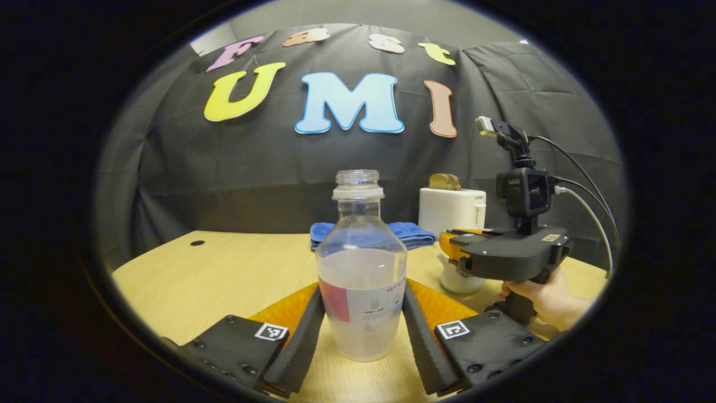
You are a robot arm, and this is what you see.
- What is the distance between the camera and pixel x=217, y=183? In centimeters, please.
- 49.3 cm
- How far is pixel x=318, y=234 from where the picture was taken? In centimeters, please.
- 46.8 cm
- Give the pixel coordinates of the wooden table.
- x=223, y=275
